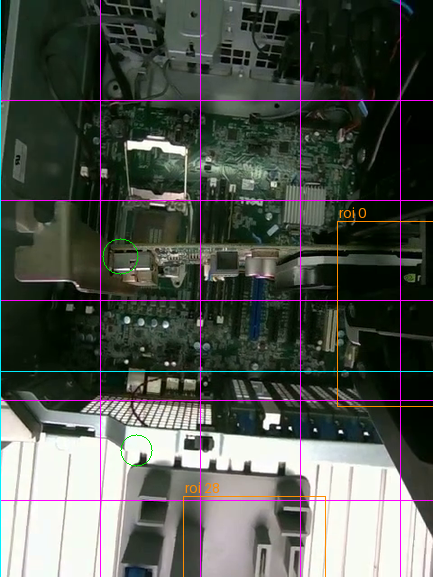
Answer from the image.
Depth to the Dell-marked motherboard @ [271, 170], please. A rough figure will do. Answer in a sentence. In this image, the depth of the Dell-marked motherboard @ [271, 170] is roughly 15 inches.
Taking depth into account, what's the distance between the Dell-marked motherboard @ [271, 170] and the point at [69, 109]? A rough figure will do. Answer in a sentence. Measured in 3D, the distance from the Dell-marked motherboard @ [271, 170] to the point at [69, 109] is 8 inches.
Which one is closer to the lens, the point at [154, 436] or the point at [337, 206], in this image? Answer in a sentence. Measured from the camera, the closer of the point at [154, 436] and the point at [337, 206] is the point at [154, 436].
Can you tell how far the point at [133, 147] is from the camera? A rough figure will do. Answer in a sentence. Looking through the camera, the point at [133, 147] is about 13 inches away.
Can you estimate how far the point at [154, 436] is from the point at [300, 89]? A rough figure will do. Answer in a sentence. Going straight from the point at [300, 89] to the point at [154, 436] covers 15 inches.
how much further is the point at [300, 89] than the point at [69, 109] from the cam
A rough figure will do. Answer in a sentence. How much farther the point at [300, 89] is than the point at [69, 109] from the camera: 2 inches.
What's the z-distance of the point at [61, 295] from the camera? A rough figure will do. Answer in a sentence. The point at [61, 295] lies at roughly 15 inches from the camera.
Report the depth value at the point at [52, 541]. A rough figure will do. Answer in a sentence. The point at [52, 541] lies at roughly 16 inches from the camera.
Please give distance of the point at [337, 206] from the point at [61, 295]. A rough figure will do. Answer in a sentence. distance from the point at [337, 206] to the point at [61, 295] is roughly 12 inches
